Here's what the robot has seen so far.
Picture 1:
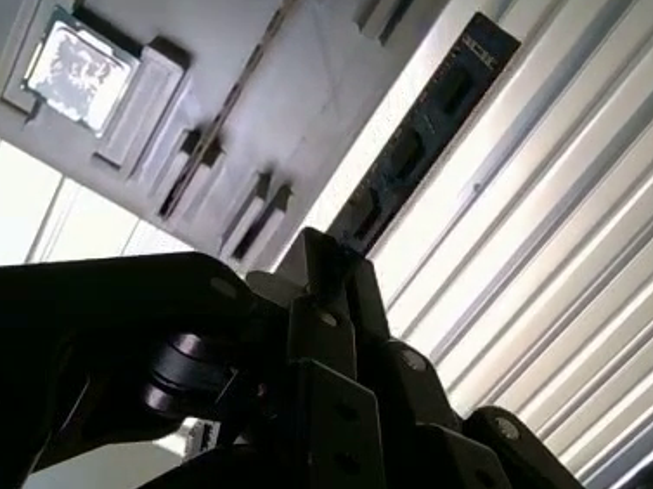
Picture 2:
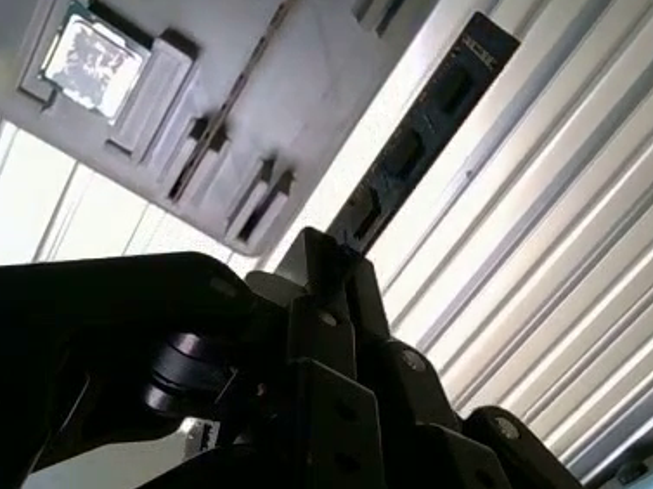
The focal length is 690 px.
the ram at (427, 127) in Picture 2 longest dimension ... 5.4 centimetres
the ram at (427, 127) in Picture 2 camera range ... 13.8 centimetres
